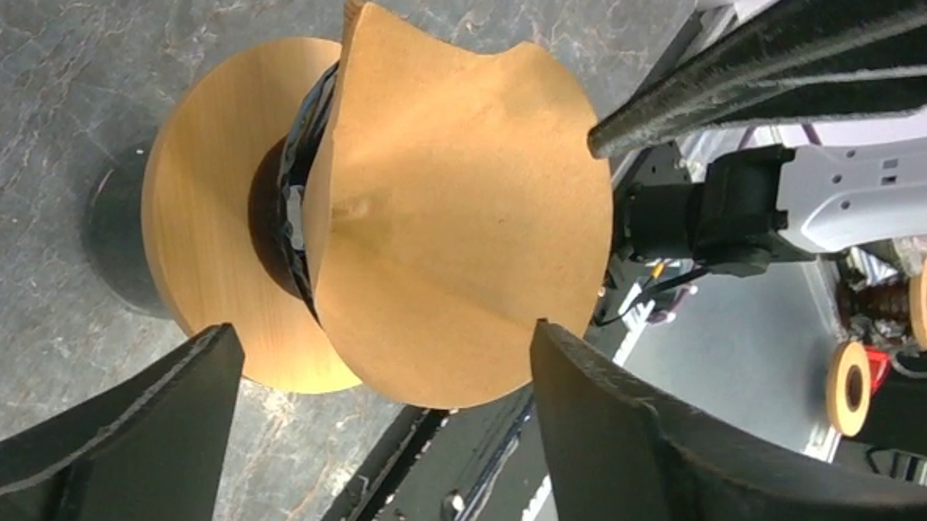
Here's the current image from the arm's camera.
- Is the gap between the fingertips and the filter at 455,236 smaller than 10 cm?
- yes
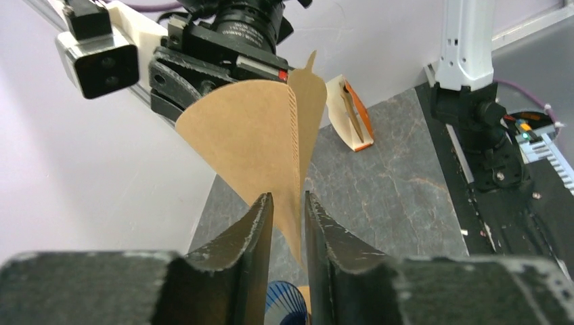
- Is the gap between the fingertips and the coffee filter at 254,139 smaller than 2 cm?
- no
